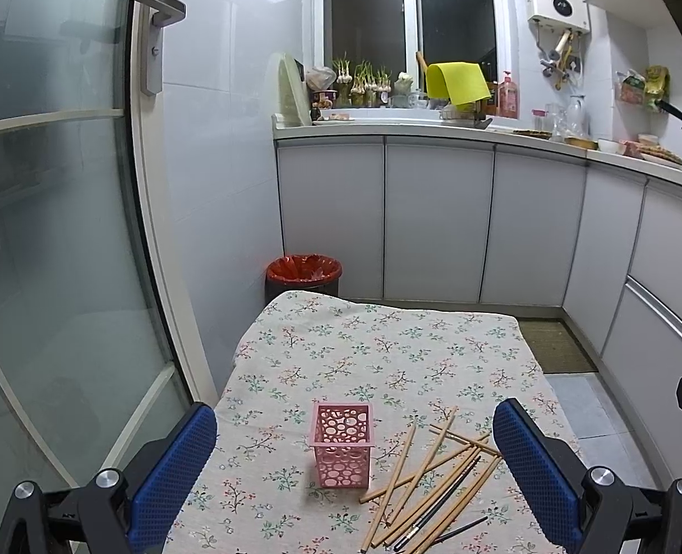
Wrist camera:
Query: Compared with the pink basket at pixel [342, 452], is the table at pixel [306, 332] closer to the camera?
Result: No
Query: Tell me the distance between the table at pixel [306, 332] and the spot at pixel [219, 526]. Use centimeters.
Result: Roughly 46.6 centimeters
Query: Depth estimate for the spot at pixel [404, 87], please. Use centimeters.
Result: Roughly 158.0 centimeters
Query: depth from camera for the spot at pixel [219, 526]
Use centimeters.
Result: Roughly 33.8 centimeters
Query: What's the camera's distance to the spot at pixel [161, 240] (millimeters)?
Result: Roughly 424 millimeters
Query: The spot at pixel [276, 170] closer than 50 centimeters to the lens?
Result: No
